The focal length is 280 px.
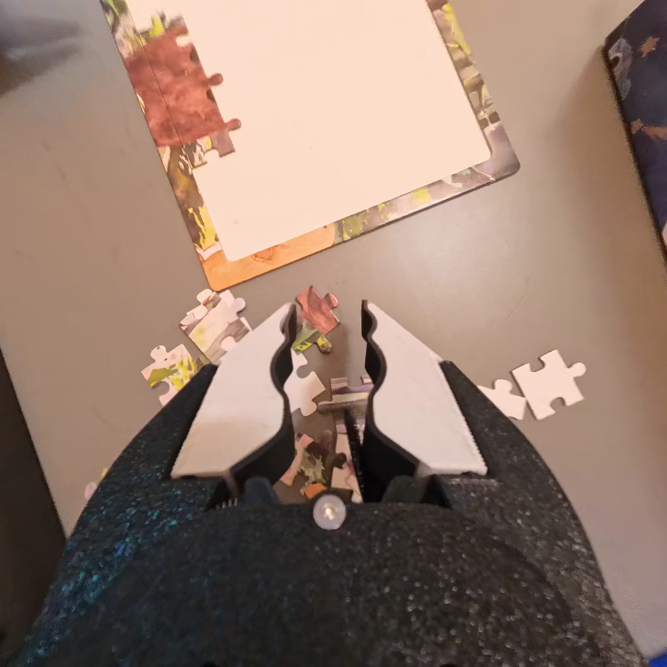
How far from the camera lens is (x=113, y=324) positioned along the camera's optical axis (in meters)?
0.180

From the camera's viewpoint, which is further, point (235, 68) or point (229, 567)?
point (235, 68)

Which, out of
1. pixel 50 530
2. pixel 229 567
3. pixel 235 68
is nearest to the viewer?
pixel 229 567

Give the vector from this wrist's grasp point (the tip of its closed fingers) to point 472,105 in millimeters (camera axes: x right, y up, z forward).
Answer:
(93, 136, 33)

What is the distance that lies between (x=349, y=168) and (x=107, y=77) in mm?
174

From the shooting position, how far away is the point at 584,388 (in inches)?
6.90

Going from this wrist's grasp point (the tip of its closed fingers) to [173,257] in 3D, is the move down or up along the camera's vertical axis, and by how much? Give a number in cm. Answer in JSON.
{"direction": "up", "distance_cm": 3.4}

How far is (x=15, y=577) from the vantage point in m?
0.154

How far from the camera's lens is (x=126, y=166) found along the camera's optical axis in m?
0.185

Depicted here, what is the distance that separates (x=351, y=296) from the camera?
181 mm

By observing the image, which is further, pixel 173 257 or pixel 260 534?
pixel 173 257

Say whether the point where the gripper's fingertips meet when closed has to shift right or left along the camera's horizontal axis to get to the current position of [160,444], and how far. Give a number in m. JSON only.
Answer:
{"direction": "left", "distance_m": 0.041}

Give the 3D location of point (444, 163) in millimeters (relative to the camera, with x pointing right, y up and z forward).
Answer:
(73, 112, 184)

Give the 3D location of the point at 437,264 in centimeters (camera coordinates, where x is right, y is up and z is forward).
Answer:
(6.7, 4.4, 18.1)

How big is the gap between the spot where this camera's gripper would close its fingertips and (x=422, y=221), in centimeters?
8.8

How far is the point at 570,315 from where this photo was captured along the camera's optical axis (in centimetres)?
17.8

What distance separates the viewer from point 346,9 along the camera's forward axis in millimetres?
188

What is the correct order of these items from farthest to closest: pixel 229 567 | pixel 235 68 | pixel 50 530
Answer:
pixel 235 68 → pixel 50 530 → pixel 229 567

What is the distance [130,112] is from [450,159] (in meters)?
0.215

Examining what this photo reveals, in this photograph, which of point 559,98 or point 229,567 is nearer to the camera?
point 229,567

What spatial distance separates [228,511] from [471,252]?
0.189 m

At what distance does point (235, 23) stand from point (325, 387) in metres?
0.251

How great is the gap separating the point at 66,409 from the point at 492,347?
0.273m

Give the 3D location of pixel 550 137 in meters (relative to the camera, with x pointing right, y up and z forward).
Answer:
(0.143, 0.129, 0.184)

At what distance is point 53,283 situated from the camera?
7.13 inches

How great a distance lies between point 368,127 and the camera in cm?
18.5

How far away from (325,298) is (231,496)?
5.20 inches
